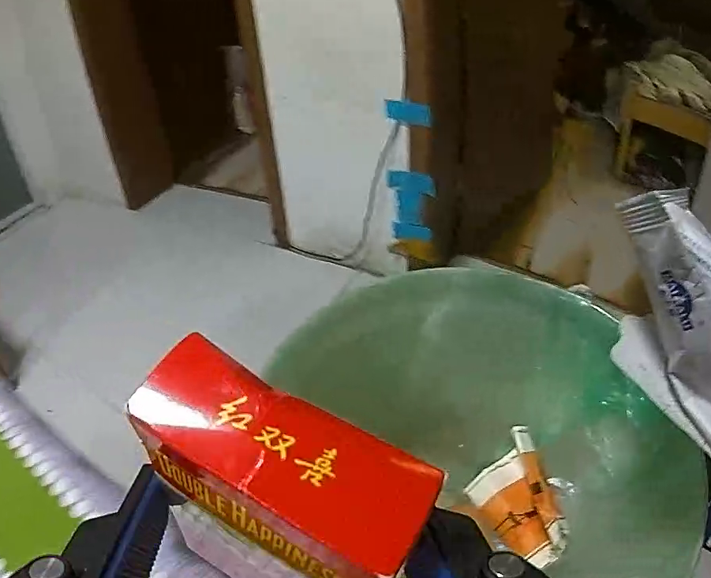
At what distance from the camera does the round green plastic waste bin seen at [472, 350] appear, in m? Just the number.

0.327

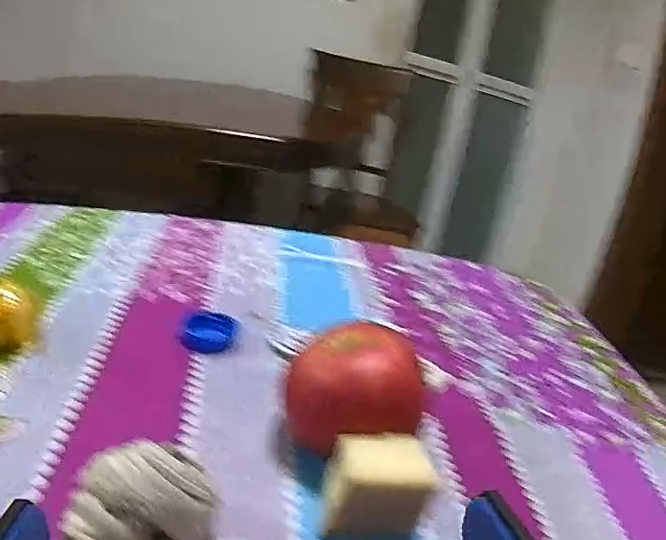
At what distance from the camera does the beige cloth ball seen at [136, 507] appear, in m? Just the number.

0.185

